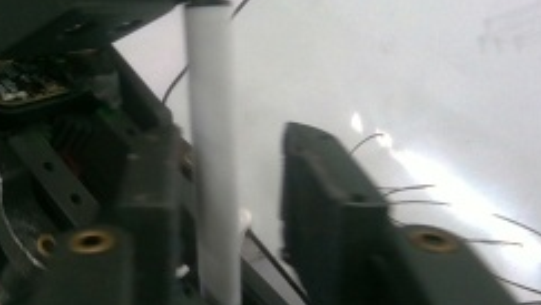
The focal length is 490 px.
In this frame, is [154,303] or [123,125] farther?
[123,125]

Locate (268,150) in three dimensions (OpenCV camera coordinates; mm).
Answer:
(-2, -1, 270)

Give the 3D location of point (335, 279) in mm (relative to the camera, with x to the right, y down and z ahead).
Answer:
(10, 22, 86)

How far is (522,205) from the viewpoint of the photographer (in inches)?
8.20

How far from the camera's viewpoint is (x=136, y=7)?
0.12 metres

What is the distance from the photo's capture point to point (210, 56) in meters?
0.09

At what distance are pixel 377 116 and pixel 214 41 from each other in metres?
0.17

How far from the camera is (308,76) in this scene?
27.7 centimetres

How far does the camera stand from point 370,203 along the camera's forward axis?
8.3 centimetres

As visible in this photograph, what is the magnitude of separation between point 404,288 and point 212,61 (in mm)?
50

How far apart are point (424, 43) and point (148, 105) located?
0.16m

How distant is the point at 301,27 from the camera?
0.960 feet

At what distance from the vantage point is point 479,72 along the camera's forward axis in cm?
23.5

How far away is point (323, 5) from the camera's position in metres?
0.29

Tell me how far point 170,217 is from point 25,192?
5.4 cm

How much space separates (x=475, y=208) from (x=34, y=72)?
0.585ft

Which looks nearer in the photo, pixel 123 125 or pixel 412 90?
pixel 123 125

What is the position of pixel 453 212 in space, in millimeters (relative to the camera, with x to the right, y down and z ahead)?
(74, 25, 218)

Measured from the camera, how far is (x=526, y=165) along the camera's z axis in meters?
0.21

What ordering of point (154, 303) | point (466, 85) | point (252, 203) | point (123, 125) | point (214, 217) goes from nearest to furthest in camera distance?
point (154, 303), point (214, 217), point (123, 125), point (466, 85), point (252, 203)

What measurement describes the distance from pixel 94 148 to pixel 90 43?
0.03 m

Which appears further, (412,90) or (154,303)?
(412,90)

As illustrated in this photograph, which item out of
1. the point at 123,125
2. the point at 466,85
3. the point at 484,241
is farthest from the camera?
the point at 466,85
